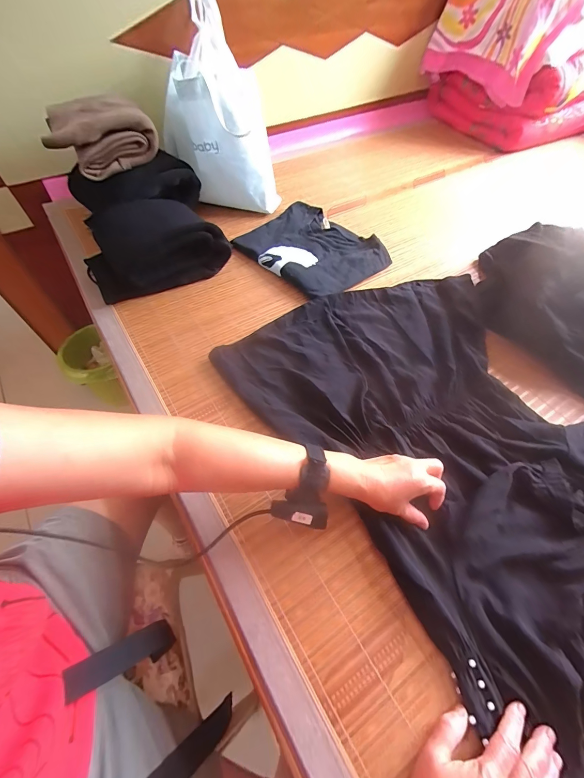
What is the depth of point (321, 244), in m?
0.75
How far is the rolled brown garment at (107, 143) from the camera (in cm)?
65.6
